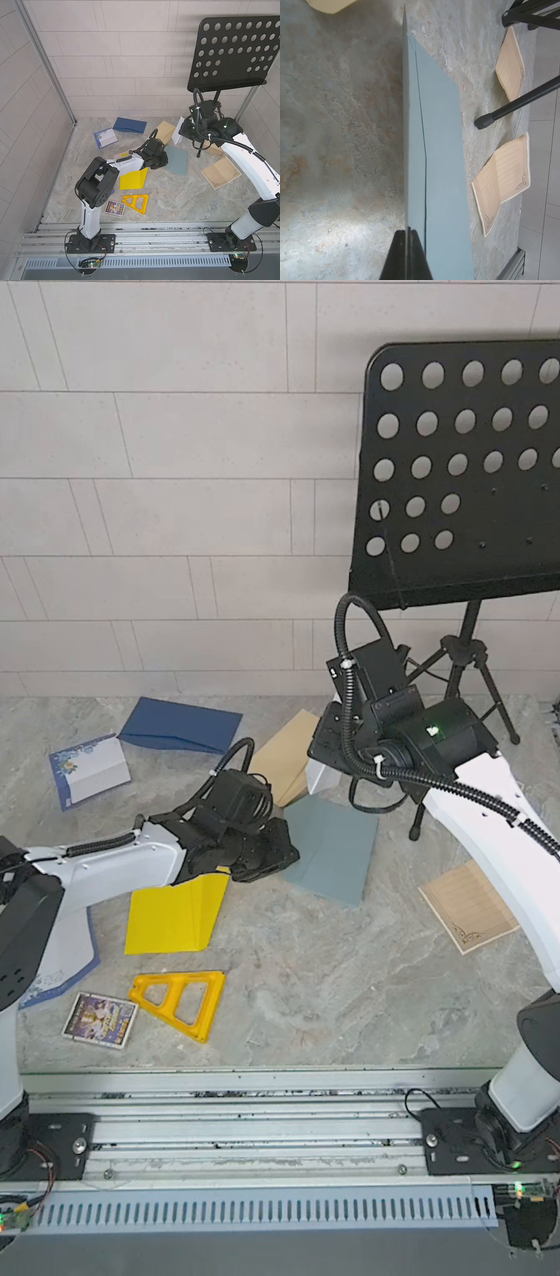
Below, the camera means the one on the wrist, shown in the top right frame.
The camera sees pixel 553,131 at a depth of 19.3 in.
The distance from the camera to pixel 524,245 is 21.4 in.
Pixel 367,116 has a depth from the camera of 5.3 in.
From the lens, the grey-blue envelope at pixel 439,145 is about 7.5 in away.
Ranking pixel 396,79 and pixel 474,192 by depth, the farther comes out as pixel 474,192.
